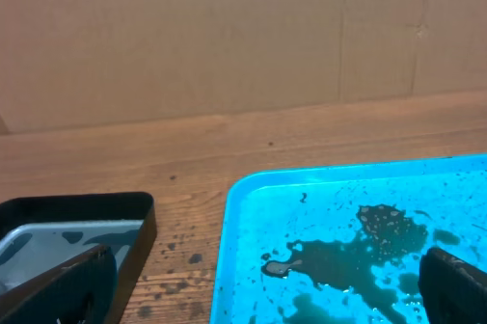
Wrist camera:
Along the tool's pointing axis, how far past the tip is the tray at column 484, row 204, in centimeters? Projected onto the approach axis, the distance from the fingertips to the tray at column 484, row 204 comes to 20.5 centimeters.
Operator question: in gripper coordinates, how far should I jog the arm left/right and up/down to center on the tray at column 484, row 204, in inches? The alignment correction needed for the tray at column 484, row 204 in the gripper frame is 9.2 inches to the right and 5.0 inches down.
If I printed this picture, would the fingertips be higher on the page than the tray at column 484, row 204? No.
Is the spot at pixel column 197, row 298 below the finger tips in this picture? Yes.
